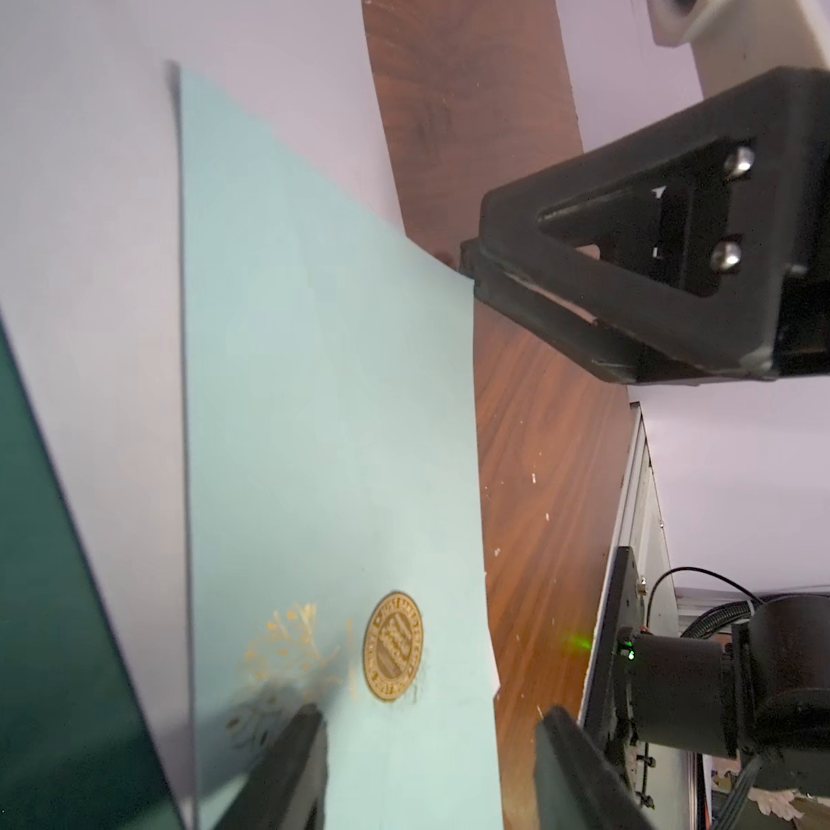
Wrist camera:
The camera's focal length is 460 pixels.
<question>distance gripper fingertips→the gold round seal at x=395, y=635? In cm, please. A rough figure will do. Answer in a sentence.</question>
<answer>Measured from the fingertips, the gold round seal at x=395, y=635 is 3 cm away.</answer>
